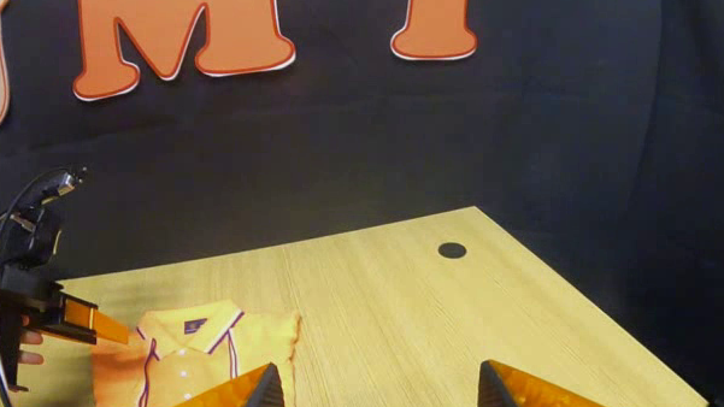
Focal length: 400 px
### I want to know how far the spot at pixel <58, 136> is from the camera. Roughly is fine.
50 centimetres

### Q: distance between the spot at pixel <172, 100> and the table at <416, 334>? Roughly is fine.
53 centimetres

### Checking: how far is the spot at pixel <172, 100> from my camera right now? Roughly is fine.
54 centimetres

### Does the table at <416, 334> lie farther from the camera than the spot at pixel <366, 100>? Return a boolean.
false

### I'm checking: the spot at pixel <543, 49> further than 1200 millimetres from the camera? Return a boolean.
false

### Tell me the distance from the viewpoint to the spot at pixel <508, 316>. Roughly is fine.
50 centimetres

